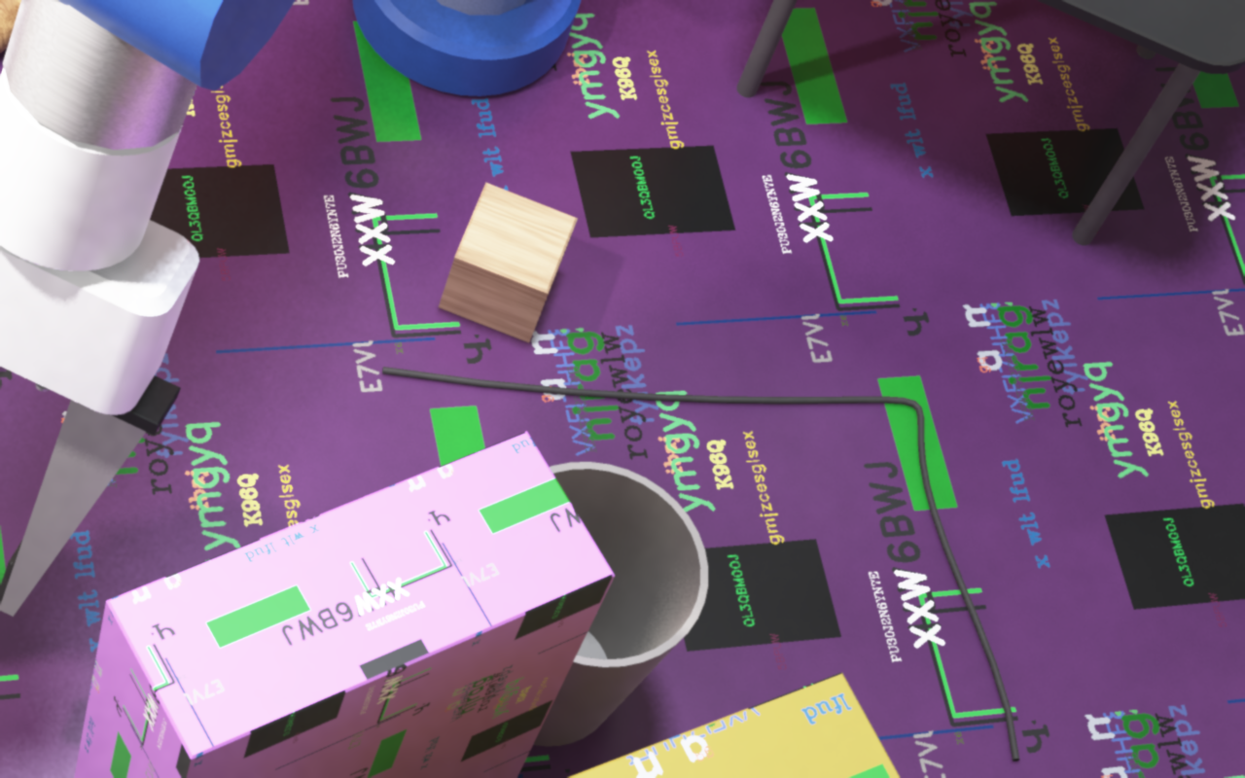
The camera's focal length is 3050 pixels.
In camera coordinates, the block at (507, 262) has a depth of 127 centimeters.
The distance between the lens and the spot at (414, 756) is 106 centimeters.
The spot at (181, 743) appears at a camera distance of 94 centimeters.
From where the picture was taken, the spot at (722, 158) is about 138 centimeters away.
Looking through the camera, the spot at (515, 672) is about 104 centimeters away.
The range from the camera to the spot at (729, 23) is 142 centimeters.
